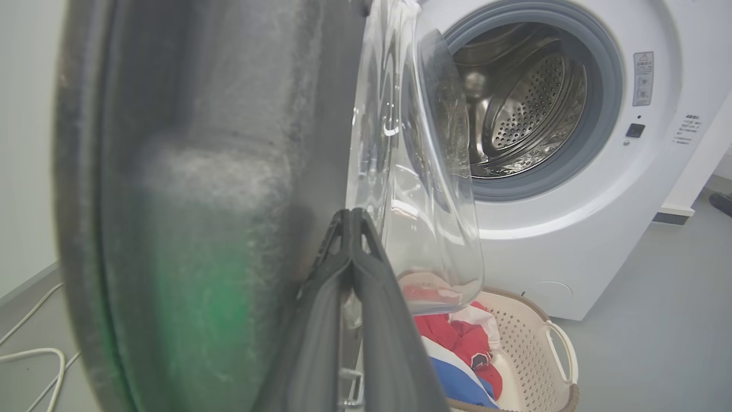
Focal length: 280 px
The estimated depth of pixel x=529, y=22 from the camera is 406 mm.
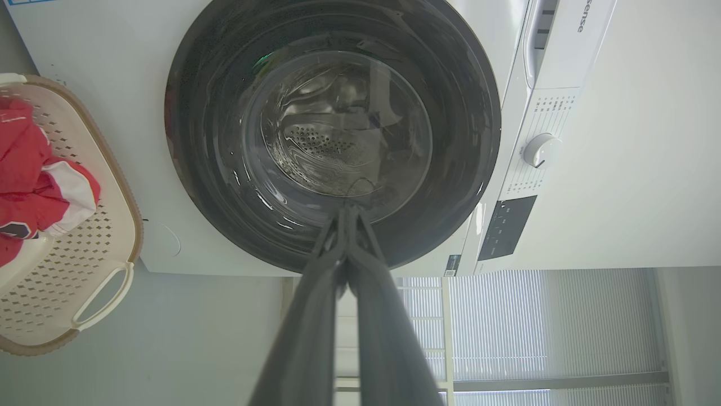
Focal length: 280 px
The estimated depth of pixel x=568, y=192 from the camera is 524 mm.
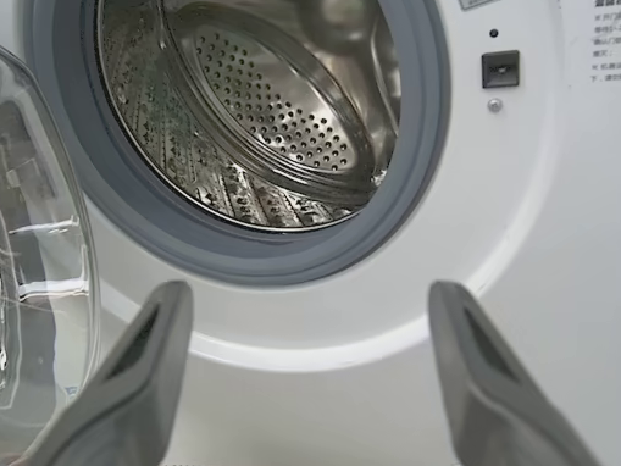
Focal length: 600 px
The estimated depth of pixel x=550, y=453 from the camera is 72 mm.
